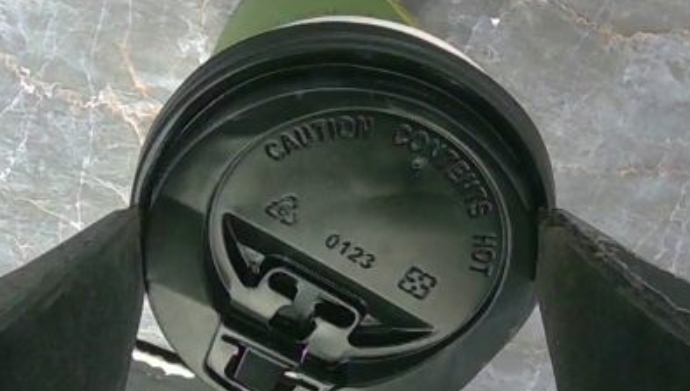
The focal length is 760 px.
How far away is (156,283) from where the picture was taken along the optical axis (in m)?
0.156

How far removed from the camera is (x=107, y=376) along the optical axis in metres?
0.125

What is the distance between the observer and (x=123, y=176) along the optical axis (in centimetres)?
29.0

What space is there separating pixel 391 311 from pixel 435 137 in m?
0.039

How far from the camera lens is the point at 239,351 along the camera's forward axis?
0.160m

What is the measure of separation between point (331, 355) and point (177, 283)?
36 mm

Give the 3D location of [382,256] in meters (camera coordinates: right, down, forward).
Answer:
(0.008, 0.012, 0.152)

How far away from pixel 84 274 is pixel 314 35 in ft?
0.195

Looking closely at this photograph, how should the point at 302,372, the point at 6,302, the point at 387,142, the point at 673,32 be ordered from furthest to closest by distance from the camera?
1. the point at 673,32
2. the point at 302,372
3. the point at 387,142
4. the point at 6,302

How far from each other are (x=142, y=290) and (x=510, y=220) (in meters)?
0.071

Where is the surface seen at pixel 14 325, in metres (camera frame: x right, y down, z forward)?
(-0.039, 0.015, 0.091)

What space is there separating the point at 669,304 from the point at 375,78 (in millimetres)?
66

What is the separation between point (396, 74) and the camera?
140 mm

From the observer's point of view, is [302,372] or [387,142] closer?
[387,142]

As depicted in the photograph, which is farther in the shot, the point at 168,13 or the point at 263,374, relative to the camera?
the point at 168,13

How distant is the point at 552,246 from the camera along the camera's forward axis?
0.135m

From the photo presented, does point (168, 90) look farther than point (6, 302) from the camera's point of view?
Yes

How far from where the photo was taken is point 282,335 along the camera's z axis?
0.530ft

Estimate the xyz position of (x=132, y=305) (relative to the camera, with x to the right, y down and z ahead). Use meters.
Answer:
(-0.038, 0.020, 0.138)

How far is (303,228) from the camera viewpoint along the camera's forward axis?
0.493 feet

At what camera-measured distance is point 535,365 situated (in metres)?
0.362

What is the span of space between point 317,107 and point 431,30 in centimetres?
14.4

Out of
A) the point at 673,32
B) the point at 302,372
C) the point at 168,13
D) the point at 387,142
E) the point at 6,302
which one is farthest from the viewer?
the point at 673,32
